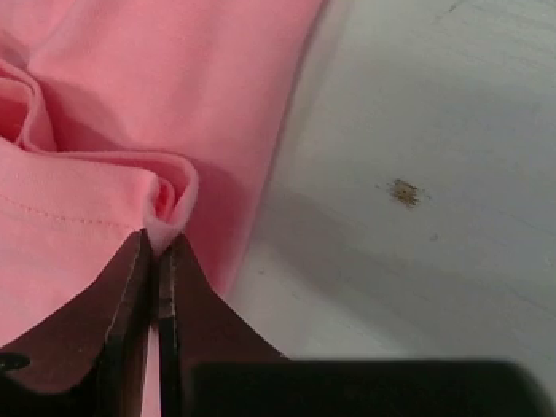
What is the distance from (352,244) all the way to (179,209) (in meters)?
0.041

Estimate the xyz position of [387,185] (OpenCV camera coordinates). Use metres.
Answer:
(0.023, -0.005, 0.140)

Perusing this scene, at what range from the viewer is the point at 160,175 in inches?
5.93

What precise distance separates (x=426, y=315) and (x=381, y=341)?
0.54 inches

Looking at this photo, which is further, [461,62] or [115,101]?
[115,101]

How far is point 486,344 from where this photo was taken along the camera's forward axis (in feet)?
0.463

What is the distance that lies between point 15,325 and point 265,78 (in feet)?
0.404

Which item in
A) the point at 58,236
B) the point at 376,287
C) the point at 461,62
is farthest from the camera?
the point at 58,236

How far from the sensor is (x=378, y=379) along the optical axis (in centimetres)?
3.5

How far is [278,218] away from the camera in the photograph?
157 millimetres

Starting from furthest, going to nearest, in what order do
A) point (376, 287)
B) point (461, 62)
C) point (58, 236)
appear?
1. point (58, 236)
2. point (376, 287)
3. point (461, 62)

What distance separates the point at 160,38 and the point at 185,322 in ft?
0.261

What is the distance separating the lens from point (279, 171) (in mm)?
152

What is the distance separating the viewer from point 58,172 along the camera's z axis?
0.526 feet

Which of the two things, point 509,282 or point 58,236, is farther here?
point 58,236

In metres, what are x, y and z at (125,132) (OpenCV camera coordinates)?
(-0.040, -0.020, 0.159)

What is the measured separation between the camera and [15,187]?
171 mm

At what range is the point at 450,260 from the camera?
0.456 ft

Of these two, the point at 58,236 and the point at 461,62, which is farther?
the point at 58,236

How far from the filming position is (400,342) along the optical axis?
0.495 feet

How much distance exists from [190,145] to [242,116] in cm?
1.6

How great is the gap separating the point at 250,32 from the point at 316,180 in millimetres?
37

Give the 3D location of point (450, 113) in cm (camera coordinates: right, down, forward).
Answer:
(3.4, -1.9, 12.9)
